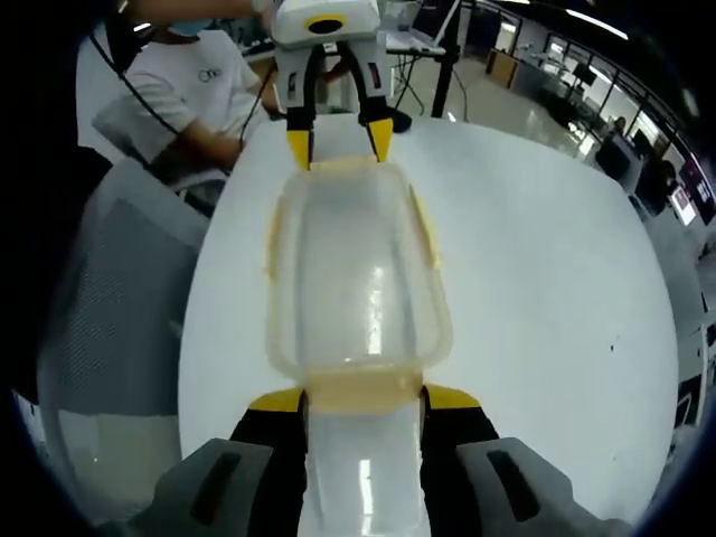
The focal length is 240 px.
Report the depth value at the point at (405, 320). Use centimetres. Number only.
18.2
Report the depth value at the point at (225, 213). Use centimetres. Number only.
28.3
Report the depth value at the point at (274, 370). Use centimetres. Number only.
20.1
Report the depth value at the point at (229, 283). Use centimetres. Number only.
23.8
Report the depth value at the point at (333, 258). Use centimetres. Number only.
20.1
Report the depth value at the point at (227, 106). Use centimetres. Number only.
47.7
